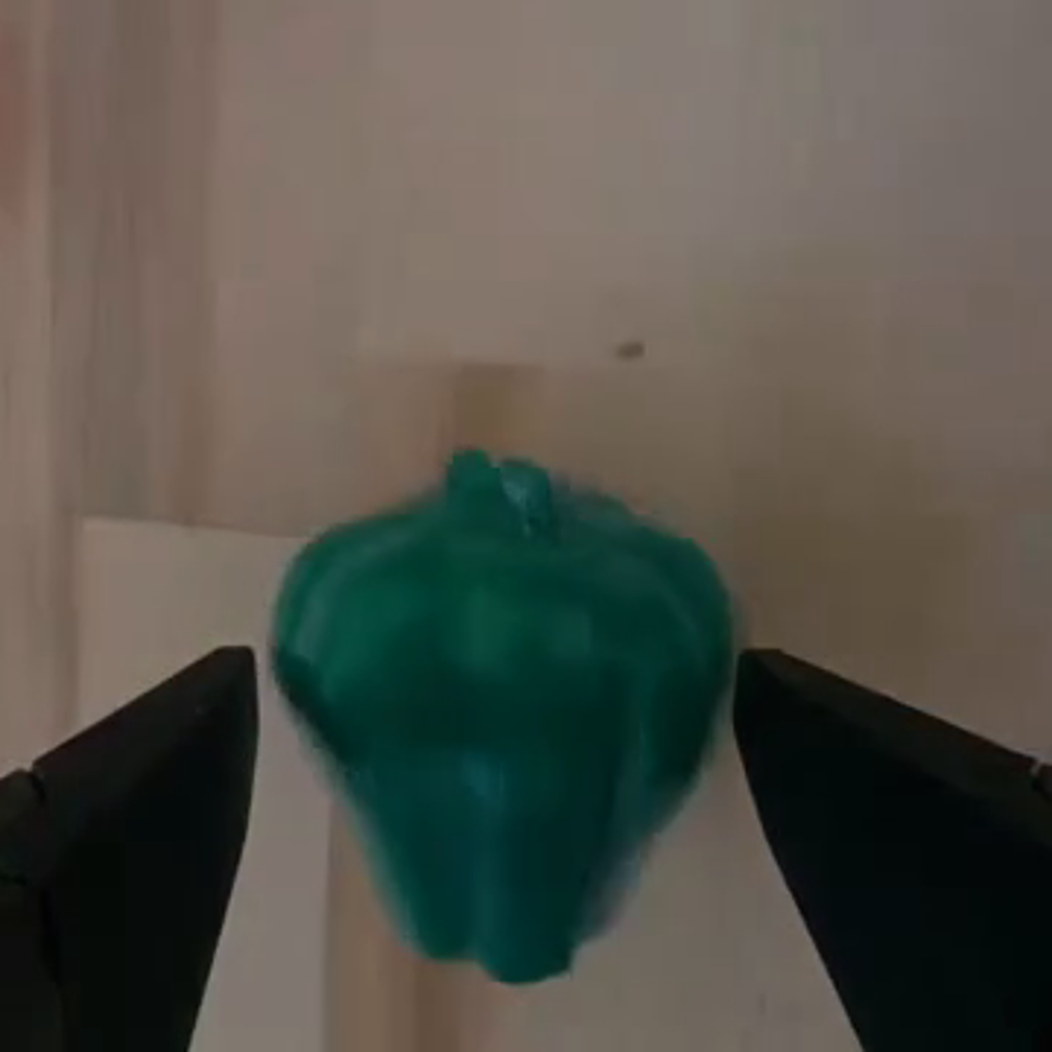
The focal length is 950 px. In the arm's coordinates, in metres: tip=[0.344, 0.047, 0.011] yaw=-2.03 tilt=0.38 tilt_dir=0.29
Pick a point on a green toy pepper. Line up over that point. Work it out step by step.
Green toy pepper: pixel (501, 729)
Where the gripper would land: (501, 699)
Offset right in the image ≈ 0.004 m
Offset up in the image ≈ 0.002 m
Image right, in the arm's axes = (cos(yaw), sin(yaw)) = (cos(-2.03), sin(-2.03)) = (-0.443, -0.896)
Image up, in the arm's axes = (-sin(yaw), cos(yaw)) = (0.896, -0.443)
Move = offset right · image right + offset up · image up = 0.004 · (-0.443, -0.896) + 0.002 · (0.896, -0.443) = (0.000, -0.004) m
Goal = tip + move = (0.344, 0.047) + (0.000, -0.004) = (0.344, 0.043) m
Length of the move = √(0.000² + (-0.004)²) = 0.004 m
Lined up to begin with (within 0.02 m)? 0.004 < 0.02, so yes
